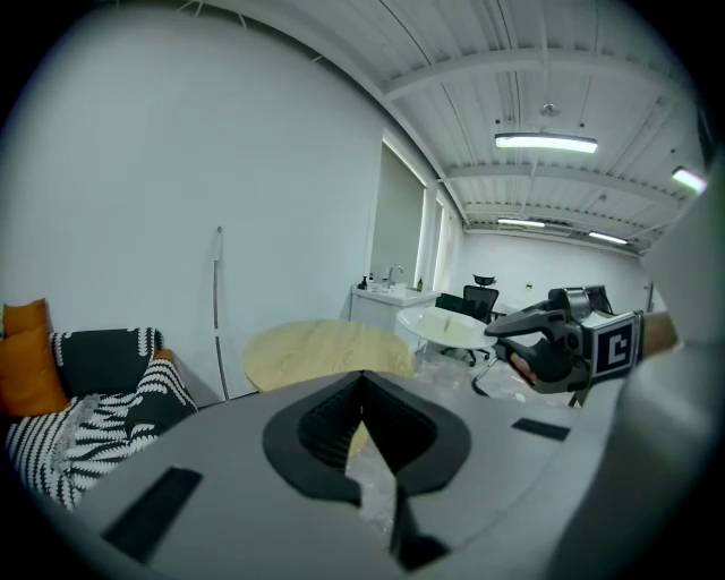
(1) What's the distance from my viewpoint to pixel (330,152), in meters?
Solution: 1.07 m
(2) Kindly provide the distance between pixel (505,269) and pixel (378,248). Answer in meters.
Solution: 4.28 m
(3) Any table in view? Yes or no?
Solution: yes
